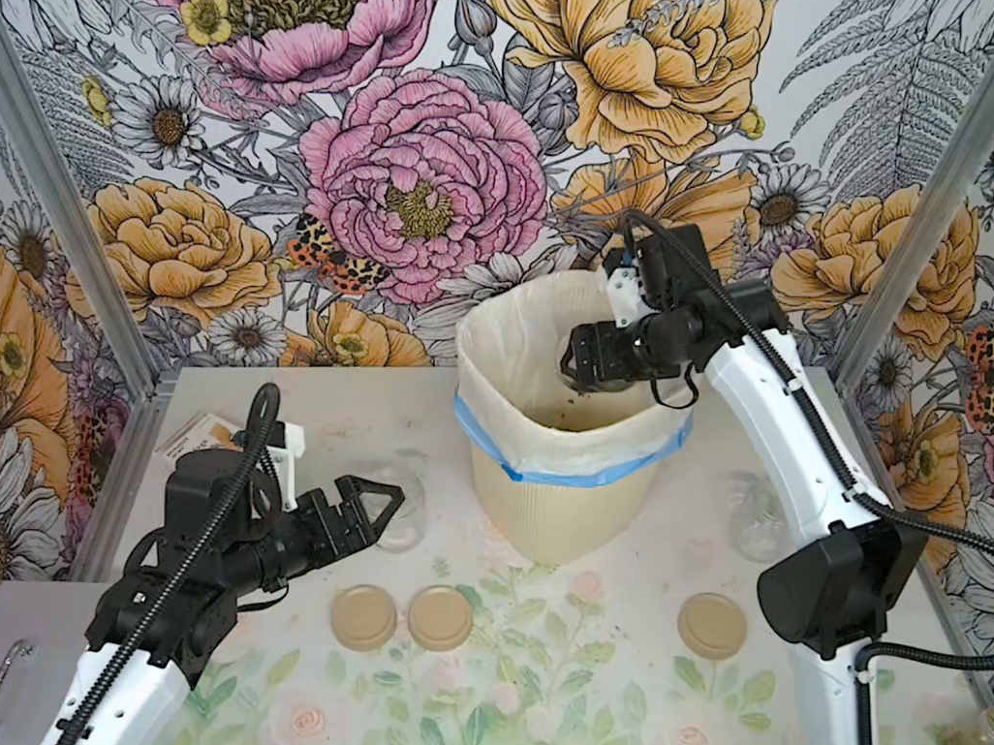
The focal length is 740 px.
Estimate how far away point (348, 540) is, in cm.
65.3
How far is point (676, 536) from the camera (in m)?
1.049
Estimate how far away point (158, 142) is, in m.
0.966
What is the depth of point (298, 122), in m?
0.944
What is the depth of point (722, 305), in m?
0.631
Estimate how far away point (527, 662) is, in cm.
92.1
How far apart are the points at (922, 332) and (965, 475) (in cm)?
22.3
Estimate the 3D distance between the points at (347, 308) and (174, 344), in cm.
30.6
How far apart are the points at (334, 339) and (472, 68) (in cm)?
49.2
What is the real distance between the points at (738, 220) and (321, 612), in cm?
80.1
